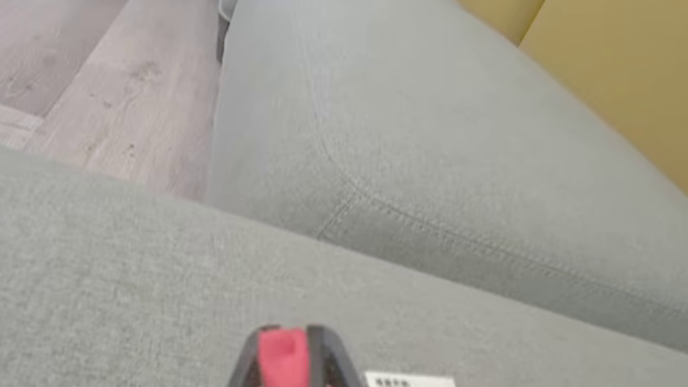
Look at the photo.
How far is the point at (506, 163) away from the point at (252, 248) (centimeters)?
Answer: 36.1 centimetres
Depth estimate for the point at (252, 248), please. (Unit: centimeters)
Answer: 24.0 centimetres
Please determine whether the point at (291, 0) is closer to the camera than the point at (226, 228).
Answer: nope
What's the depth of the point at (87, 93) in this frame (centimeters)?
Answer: 115.6 centimetres
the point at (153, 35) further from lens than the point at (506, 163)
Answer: yep
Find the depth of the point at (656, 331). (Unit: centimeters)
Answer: 51.7 centimetres
